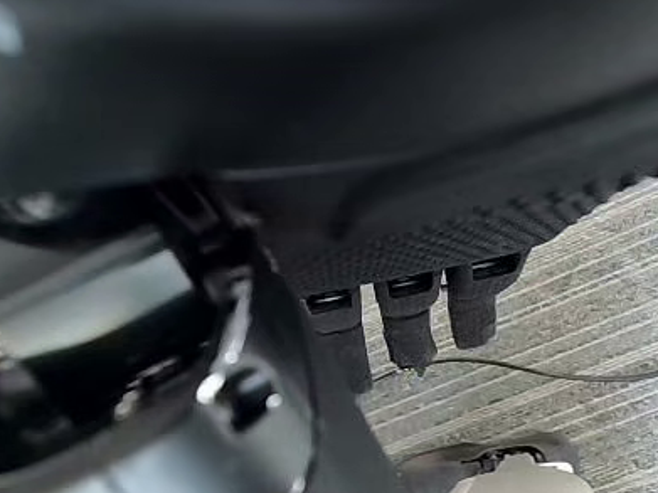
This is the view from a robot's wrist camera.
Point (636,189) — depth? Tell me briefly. That's 54.6 cm.
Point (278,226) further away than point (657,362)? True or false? false
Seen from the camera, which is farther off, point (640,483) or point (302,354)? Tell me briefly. Point (640,483) is more distant.
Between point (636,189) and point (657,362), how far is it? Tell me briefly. 18.3 cm
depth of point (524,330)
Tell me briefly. Around 54.5 cm.
